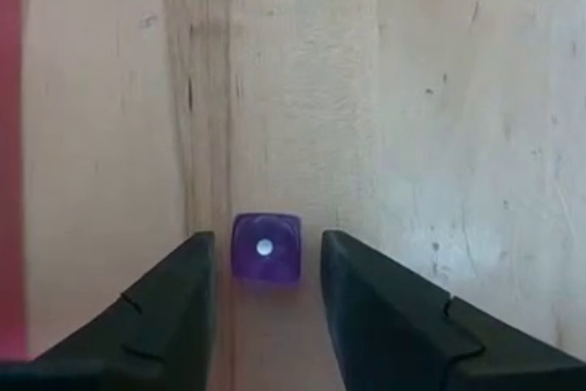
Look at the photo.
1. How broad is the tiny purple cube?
The width across the tiny purple cube works out to 1.4 centimeters.
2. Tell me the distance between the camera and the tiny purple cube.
In camera coordinates, the tiny purple cube has a depth of 10.9 centimeters.
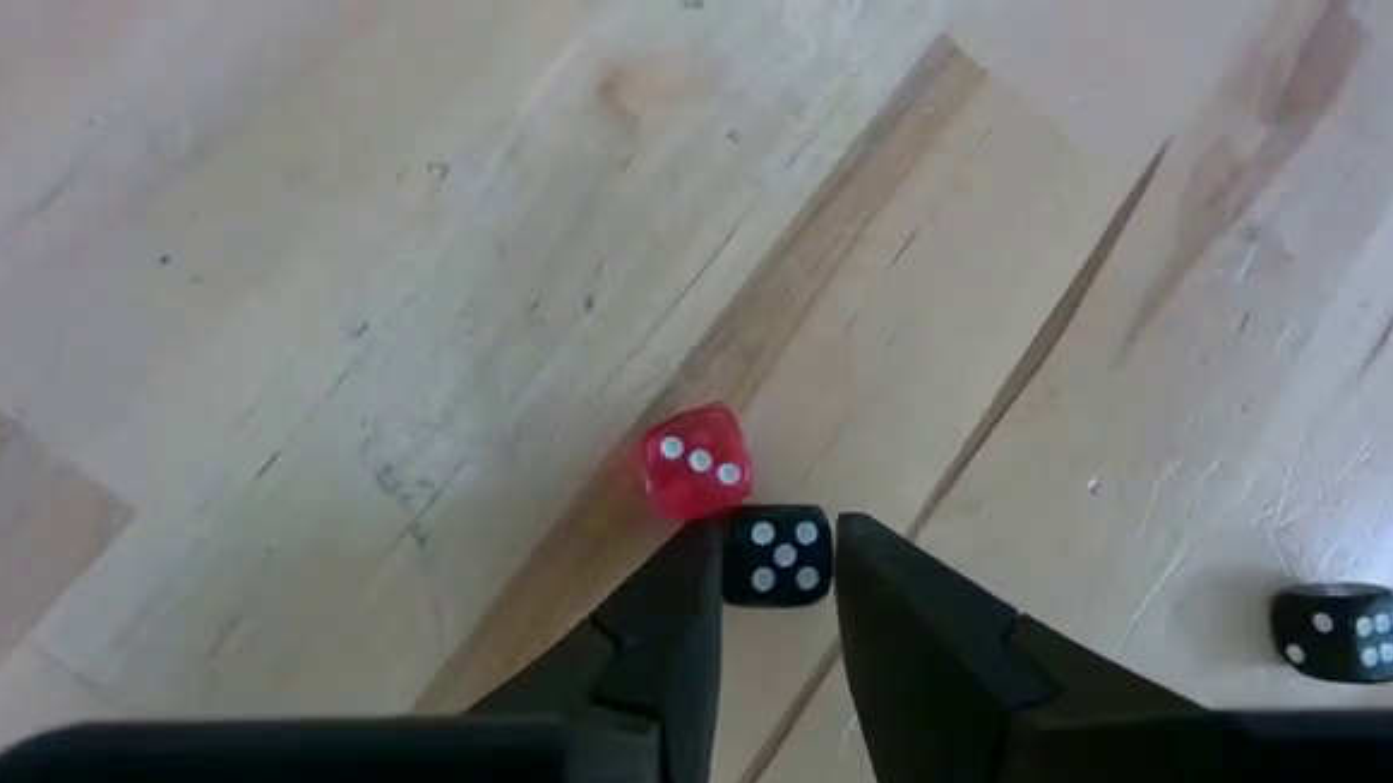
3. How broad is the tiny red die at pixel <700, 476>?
The width across the tiny red die at pixel <700, 476> works out to 1.4 centimeters.
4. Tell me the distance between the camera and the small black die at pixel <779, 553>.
In camera coordinates, the small black die at pixel <779, 553> has a depth of 10.4 centimeters.
